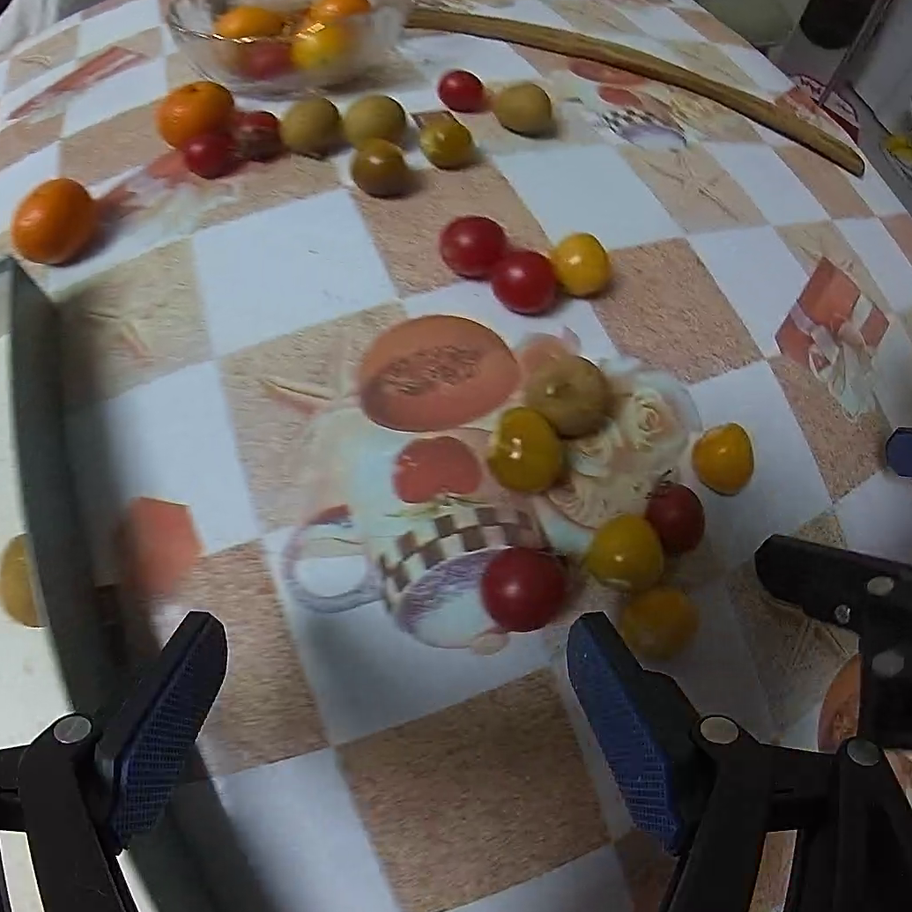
Up or down in the image: which way must the dark red tomato located at (524, 582) move to reach the wooden stick located at (520, 33)?
A: down B: up
-> B
If the gripper fingers can only open to 40 millimetres, is the dark red tomato located at (524, 582) narrow enough to fit between them?
A: No B: Yes
-> B
Against the dark red tomato located at (524, 582), is the wooden stick located at (520, 33) farther from or nearer to the camera? Choose farther or closer.
A: farther B: closer
-> A
